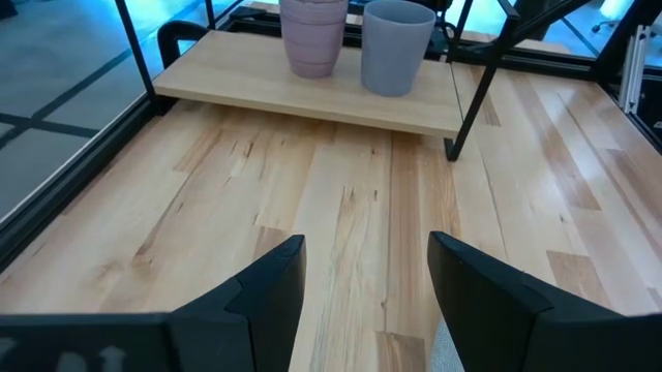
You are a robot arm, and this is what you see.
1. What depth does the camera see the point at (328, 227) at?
34.5cm or so.
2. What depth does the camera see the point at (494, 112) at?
54.0cm or so.
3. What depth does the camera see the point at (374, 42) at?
40.4cm or so.
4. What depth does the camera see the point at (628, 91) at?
58.4cm or so.
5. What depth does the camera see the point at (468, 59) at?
65.7cm or so.
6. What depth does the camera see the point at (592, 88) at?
63.6cm or so.
